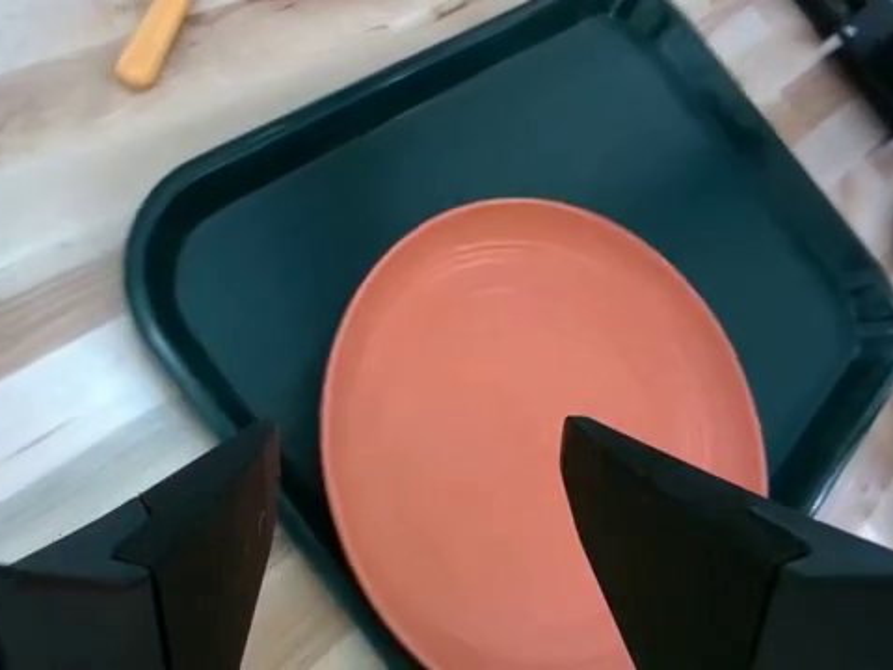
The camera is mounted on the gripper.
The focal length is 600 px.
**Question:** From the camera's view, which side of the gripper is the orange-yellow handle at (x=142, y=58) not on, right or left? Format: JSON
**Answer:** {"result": "right"}

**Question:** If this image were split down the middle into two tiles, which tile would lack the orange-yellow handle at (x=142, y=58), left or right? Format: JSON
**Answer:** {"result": "right"}

